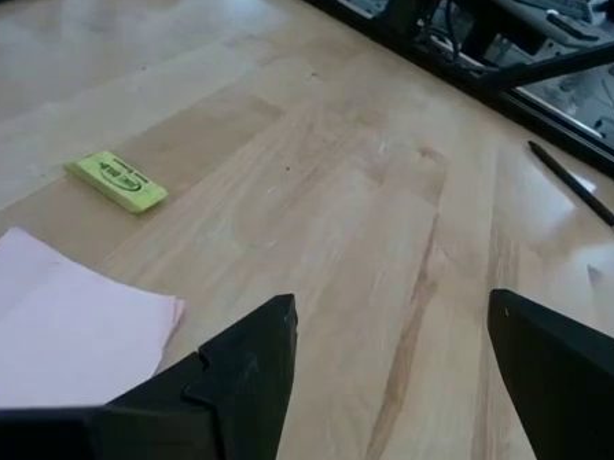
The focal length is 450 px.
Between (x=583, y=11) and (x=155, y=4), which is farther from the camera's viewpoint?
(x=583, y=11)

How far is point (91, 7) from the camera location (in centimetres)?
35.8

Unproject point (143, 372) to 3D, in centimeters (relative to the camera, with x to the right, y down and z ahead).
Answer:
(-6.0, 5.3, 17.1)

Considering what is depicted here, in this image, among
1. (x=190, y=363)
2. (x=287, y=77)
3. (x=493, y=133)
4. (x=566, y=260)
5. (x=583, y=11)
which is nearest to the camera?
(x=190, y=363)

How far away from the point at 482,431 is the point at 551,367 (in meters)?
0.154

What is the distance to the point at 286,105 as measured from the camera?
0.361 metres

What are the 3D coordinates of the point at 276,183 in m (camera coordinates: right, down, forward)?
(-0.018, -0.030, 0.285)

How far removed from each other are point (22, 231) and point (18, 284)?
0.88 inches

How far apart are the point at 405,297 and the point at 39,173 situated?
0.198 meters

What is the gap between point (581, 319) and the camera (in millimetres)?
296

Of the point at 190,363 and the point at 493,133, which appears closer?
the point at 190,363

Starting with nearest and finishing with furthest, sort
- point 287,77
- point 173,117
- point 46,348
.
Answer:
point 46,348 → point 173,117 → point 287,77

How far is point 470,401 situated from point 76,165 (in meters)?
0.227

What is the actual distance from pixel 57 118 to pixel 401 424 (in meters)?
0.240

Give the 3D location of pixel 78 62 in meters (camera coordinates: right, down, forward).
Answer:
(-0.147, -0.109, 0.300)

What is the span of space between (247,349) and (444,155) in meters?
0.364

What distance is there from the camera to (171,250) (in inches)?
8.62

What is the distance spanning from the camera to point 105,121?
26.9cm

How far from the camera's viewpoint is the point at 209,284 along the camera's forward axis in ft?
0.695

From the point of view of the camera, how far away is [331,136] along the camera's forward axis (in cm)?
35.1

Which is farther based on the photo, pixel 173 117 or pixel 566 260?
pixel 566 260

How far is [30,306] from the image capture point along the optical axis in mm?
175

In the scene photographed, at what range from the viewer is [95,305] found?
184 millimetres
